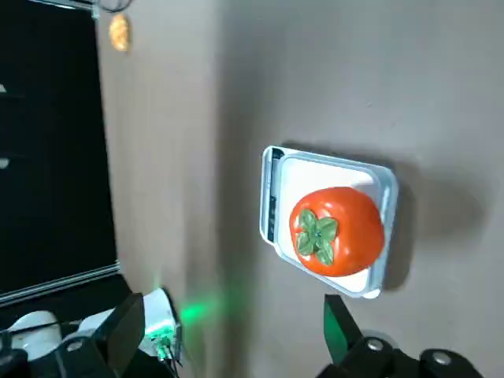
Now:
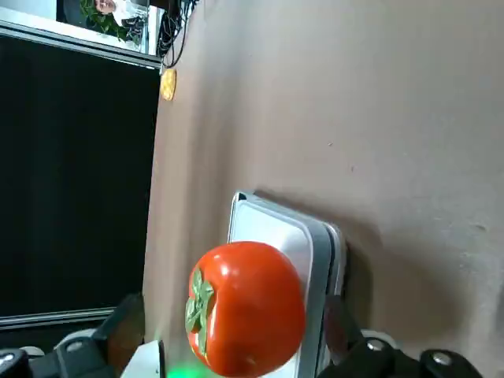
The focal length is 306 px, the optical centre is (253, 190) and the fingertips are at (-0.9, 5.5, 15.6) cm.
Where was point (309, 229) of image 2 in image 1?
[375, 172]
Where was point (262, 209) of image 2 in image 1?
[316, 160]
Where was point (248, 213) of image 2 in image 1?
[301, 164]
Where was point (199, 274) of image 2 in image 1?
[312, 214]
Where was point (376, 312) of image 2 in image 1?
[419, 223]
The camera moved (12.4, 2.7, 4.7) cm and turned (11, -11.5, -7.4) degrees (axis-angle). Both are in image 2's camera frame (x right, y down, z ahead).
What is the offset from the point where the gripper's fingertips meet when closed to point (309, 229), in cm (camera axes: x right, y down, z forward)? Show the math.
Match in image 1: (375, 172)
Lens distortion: small
With the camera's turn undone = (375, 172) rotated by (-11, 11.5, 7.4) degrees = (453, 255)
Parallax in x = 453 - 309 = 144 px
Pixels from centre = 453 - 253 = 200 px
Depth = (focal length · move right - pixels from centre · move ahead) / parallax = (306 · 12.4 - 200 · 4.7) / 144 = (3794.4 - 940) / 144 = 2854.4 / 144 = 19.8 cm
Right of the camera = (x - centre x) · depth / focal length = (309 - 253) · 19.8 / 306 = 3.6 cm
Down from the camera = (y - centre y) · depth / focal length = (229 - 190) · 19.8 / 306 = 2.5 cm
Offset = (right, down, depth) - fingertips = (3.6, 2.5, 19.8) - (-0.9, 5.5, 15.6) = (4.5, -3.0, 4.2) cm
Would the fingertips close on that exact spot? no
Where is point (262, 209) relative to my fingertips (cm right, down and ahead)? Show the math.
Match in image 1: (316, 160)
Lens distortion: small
With the camera's turn undone = (316, 160) rotated by (-11, 11.5, 7.4) degrees = (384, 232)
Parallax in x = 384 - 262 = 122 px
Pixels from centre = 384 - 253 = 131 px
Depth = (focal length · move right - pixels from centre · move ahead) / parallax = (306 · 12.4 - 131 · 4.7) / 122 = (3794.4 - 615.7) / 122 = 3178.7 / 122 = 26.1 cm
Right of the camera = (x - centre x) · depth / focal length = (262 - 253) · 26.1 / 306 = 0.8 cm
Down from the camera = (y - centre y) · depth / focal length = (209 - 190) · 26.1 / 306 = 1.6 cm
Offset = (right, down, depth) - fingertips = (0.8, 1.6, 26.1) - (-0.9, 5.5, 15.6) = (1.7, -3.9, 10.5) cm
Would the fingertips close on that exact spot? no
